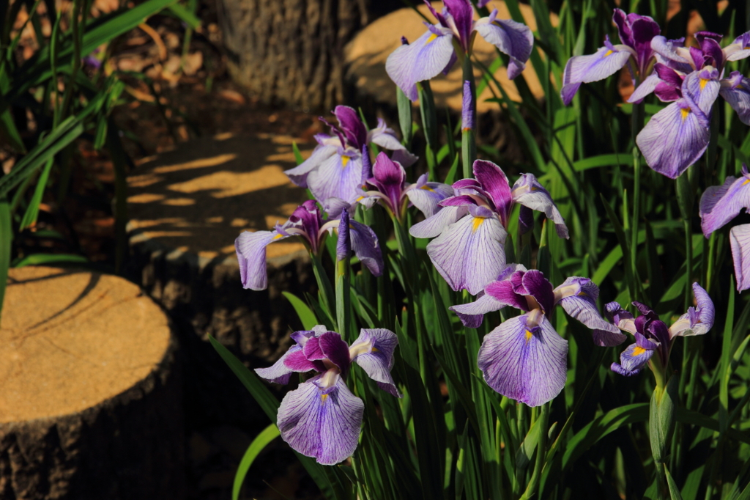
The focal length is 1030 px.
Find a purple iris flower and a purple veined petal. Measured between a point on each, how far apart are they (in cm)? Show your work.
Purple iris flower: at (482, 224), depth ≈ 86.3 cm
Purple veined petal: at (524, 361), depth ≈ 81.3 cm
Gap across the image ≈ 11.2 cm
Depth gap = 86.3 − 81.3 = 5.0 cm
Distance = √(gap across the image² + depth gap²) = √(11.2² + 5.0²) = 12.3 cm
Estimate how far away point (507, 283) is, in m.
0.83
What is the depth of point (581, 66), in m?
1.04
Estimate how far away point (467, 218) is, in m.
0.88
